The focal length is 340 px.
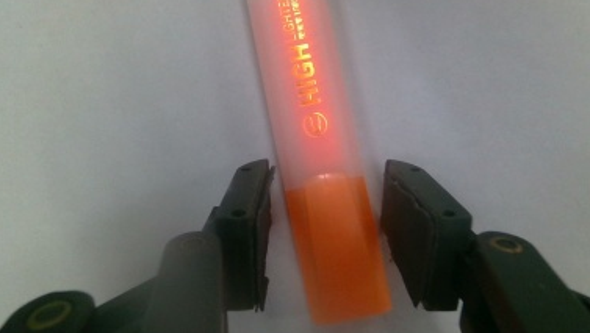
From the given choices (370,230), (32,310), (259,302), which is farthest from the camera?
(370,230)

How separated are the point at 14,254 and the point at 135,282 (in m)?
0.042

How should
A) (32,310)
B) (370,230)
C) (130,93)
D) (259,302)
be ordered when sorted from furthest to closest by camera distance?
1. (130,93)
2. (370,230)
3. (259,302)
4. (32,310)

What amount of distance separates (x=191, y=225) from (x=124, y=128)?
41 mm

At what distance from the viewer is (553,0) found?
0.382ft

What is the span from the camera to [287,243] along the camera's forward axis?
11.1cm

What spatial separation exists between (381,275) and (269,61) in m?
0.072

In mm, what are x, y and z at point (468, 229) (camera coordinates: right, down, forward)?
(35, 12, 67)

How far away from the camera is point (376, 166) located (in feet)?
0.369

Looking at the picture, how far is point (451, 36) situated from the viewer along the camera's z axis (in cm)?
11.6

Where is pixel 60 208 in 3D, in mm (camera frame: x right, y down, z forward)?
(-79, 14, 115)

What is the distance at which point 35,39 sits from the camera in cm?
12.1

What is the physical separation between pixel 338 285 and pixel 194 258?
0.155 feet

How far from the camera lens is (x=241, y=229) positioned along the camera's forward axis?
70 mm

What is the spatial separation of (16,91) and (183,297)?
0.374 ft

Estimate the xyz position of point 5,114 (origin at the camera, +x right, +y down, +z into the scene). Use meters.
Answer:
(-0.101, -0.018, 0.119)

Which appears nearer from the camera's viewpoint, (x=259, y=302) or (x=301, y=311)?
(x=259, y=302)

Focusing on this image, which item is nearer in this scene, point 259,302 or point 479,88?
point 259,302

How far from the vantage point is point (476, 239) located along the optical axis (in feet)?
0.221

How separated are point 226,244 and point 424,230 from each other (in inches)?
1.63

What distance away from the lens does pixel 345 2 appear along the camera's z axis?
11.9 cm

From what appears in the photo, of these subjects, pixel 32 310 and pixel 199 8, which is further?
pixel 199 8

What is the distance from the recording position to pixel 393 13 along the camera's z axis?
0.118m
